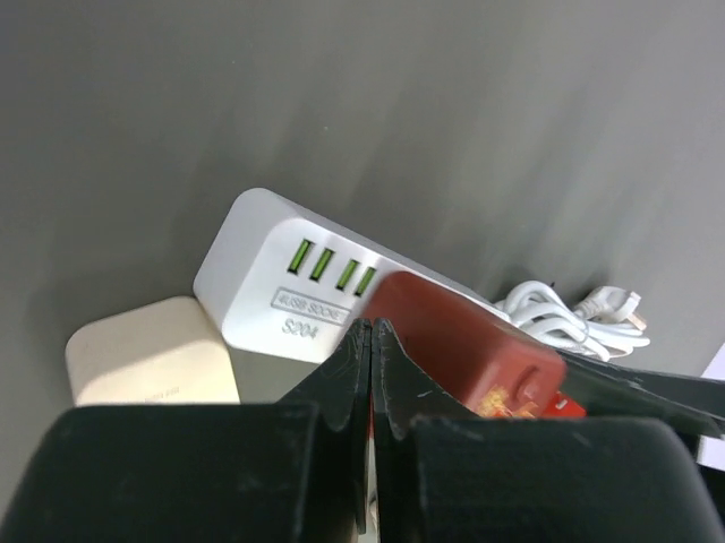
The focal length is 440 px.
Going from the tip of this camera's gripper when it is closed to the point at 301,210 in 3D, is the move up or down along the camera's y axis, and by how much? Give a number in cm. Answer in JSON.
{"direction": "up", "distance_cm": 4.1}

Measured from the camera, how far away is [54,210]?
0.413 feet

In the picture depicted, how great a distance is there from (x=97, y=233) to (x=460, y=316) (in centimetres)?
11.6

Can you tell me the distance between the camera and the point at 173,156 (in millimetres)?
138

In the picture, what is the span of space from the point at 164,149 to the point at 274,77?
0.139ft

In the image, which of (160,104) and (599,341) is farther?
(599,341)

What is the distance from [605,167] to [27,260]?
30.7 centimetres

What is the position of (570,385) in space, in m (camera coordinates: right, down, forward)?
(0.084, 0.047, 0.183)

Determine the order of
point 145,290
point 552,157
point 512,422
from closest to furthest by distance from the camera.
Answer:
point 512,422, point 145,290, point 552,157

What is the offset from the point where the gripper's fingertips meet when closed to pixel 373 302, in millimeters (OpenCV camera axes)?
(1, -8, 12)

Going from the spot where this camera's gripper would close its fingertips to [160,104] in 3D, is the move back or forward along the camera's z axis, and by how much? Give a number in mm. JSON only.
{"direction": "back", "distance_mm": 20}

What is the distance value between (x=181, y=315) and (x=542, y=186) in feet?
0.677

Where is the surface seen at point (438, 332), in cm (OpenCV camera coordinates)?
(2.3, 1.9, 14.3)

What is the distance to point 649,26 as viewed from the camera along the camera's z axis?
0.248 m

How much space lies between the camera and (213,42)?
0.130 metres

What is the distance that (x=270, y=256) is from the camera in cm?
13.8

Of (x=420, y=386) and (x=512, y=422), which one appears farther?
(x=420, y=386)

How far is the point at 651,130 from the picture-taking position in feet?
0.988

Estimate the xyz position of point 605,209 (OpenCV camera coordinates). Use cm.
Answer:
(16.9, -4.4, 31.2)

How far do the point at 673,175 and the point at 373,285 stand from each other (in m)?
0.322

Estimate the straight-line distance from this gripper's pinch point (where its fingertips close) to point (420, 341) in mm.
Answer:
17

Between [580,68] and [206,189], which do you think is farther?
[580,68]

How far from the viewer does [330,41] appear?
150mm

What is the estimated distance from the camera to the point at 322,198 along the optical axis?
176 mm

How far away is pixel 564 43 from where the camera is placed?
0.705 ft

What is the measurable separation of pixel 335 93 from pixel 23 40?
90mm

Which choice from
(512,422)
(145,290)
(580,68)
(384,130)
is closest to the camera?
(512,422)
